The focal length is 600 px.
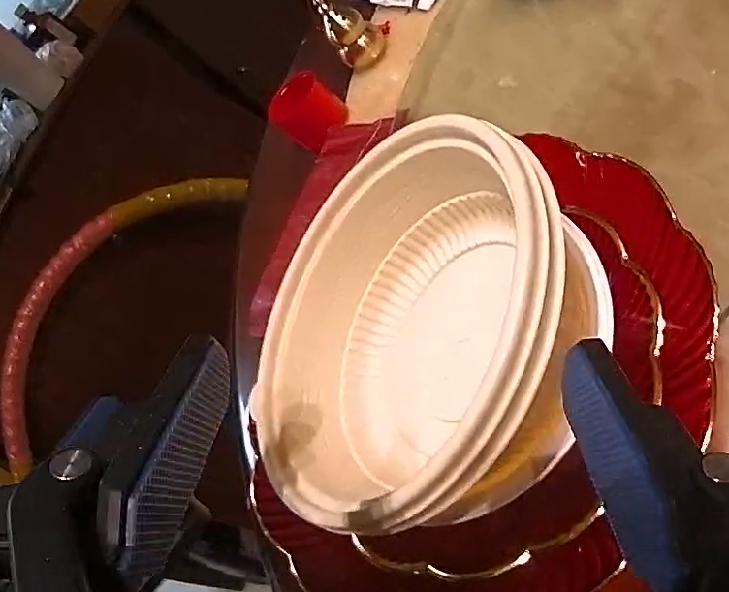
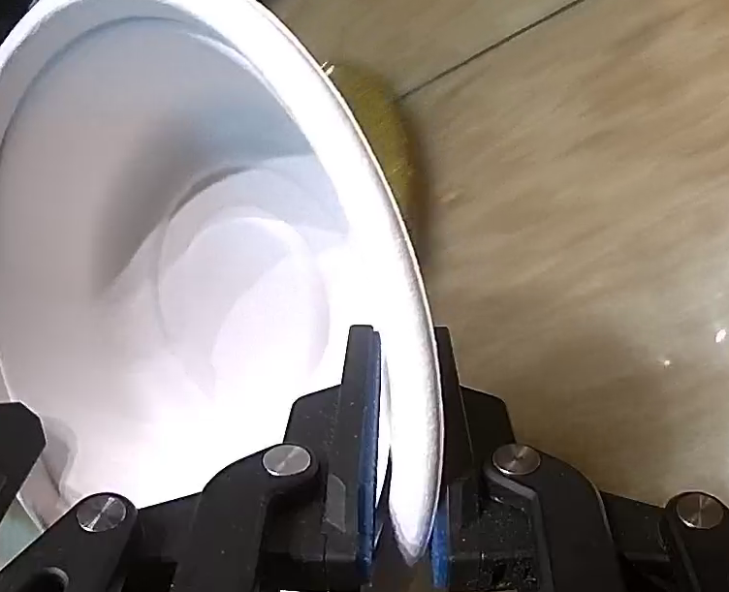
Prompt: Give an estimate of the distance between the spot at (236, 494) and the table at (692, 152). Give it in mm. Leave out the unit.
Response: 180

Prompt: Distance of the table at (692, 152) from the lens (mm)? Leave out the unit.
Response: 178

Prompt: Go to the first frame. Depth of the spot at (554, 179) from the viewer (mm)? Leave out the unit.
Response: 223

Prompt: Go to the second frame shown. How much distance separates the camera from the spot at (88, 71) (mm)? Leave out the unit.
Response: 128

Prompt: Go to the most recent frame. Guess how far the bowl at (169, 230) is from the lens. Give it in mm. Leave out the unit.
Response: 163

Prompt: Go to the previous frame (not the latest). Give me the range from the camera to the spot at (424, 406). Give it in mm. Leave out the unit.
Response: 210

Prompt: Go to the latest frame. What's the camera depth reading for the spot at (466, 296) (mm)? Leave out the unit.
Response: 231

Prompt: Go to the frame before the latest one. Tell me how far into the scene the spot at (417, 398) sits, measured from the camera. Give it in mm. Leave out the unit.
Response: 214

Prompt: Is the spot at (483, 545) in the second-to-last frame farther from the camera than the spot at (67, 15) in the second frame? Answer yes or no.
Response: Yes.

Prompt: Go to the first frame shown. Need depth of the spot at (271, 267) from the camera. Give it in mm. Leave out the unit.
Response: 417

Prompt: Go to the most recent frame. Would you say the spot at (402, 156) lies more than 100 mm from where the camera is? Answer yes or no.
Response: Yes.

